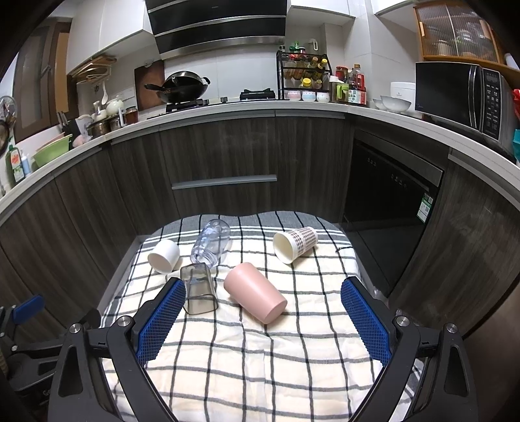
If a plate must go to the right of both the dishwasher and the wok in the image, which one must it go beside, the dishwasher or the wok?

the dishwasher

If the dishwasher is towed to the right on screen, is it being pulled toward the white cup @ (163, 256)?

no

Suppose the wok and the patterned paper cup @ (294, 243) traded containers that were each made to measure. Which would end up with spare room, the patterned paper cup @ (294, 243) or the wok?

the patterned paper cup

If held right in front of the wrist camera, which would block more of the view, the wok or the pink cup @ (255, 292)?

the wok

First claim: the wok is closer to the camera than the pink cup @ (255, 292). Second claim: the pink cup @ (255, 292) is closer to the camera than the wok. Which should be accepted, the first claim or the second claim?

the second claim

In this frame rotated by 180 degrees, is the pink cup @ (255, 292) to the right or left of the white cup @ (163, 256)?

left

